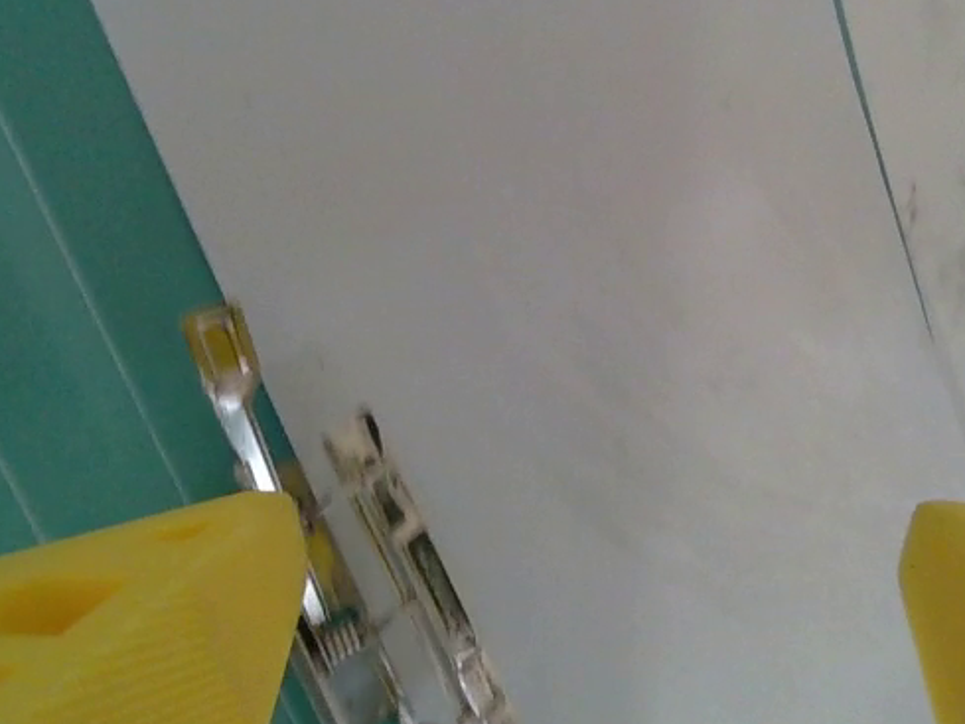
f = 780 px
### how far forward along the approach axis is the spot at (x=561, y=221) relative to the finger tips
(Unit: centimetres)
~10.2 cm

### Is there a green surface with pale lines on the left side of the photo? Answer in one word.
Yes

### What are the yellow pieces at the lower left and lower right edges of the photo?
They are the fingers of the gripper that the camera is mounted on.

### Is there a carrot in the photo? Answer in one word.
No

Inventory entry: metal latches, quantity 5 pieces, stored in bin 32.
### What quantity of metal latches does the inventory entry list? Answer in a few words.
5 pieces

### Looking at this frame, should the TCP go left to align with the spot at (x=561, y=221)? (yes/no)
yes

